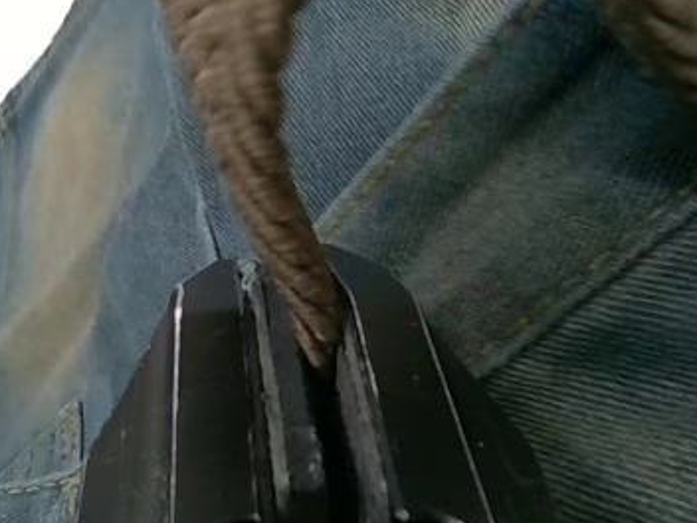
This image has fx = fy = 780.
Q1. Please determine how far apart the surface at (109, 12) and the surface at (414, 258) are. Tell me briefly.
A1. Best guess: 25.4cm.

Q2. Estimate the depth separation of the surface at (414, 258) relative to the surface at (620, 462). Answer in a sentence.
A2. Depth difference is 3.0cm.

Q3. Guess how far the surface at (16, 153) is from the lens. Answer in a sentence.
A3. It's roughly 37.8cm from the lens.

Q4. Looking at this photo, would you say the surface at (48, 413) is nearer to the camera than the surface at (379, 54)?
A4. No

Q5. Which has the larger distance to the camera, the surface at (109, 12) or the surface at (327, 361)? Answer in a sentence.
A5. The surface at (109, 12) is the more distant one.

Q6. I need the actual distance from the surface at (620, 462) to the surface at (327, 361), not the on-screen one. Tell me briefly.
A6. approx 3.9cm

